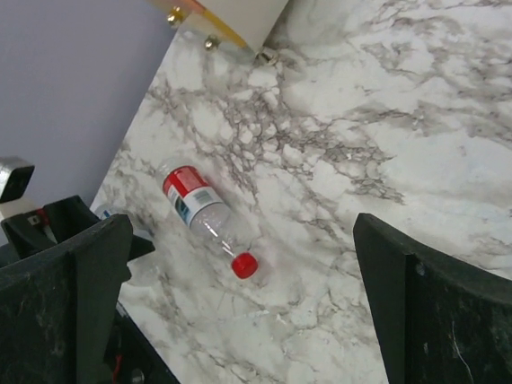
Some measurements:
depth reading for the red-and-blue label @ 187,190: 0.555 m
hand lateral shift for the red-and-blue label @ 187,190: left: 0.091 m
